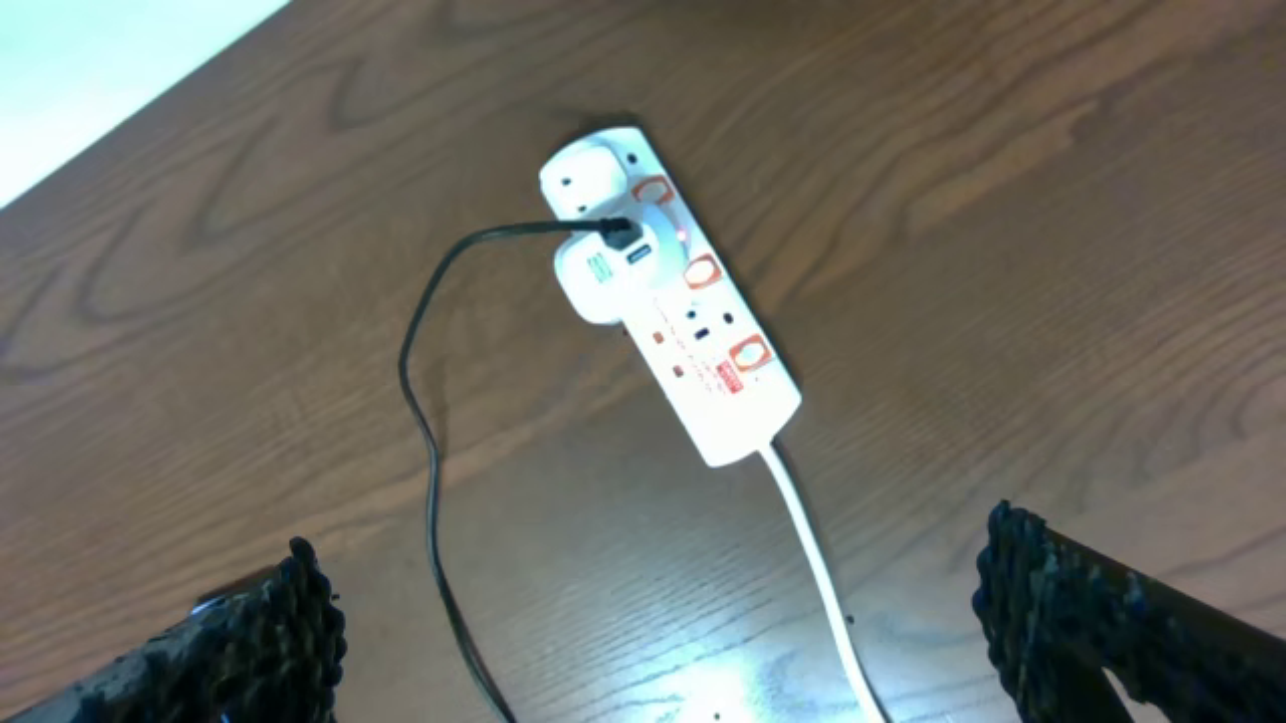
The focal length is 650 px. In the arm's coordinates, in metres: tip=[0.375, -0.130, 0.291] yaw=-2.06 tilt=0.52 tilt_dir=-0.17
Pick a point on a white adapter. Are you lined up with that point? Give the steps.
White adapter: pixel (654, 284)
Going straight down, the gripper lands at: (724, 453)
Error right in the picture ~ -0.036 m
Error up in the picture ~ 0.091 m
Picture right, in the arm's axes = (cos(yaw), sin(yaw)) = (cos(-2.06), sin(-2.06)) = (-0.470, -0.883)
Picture up, in the arm's axes = (-sin(yaw), cos(yaw)) = (0.883, -0.470)
Move = error right * picture right + error up * picture up = -0.036 * (-0.470, -0.883) + 0.091 * (0.883, -0.470) = (0.097, -0.011) m
New position = tip + move = (0.375, -0.130) + (0.097, -0.011) = (0.472, -0.141) m
Length of the move = sqrt(0.097**2 + (-0.011)**2) = 0.098 m
Lined up (within 0.02 m)? 0.098 >= 0.02, so no
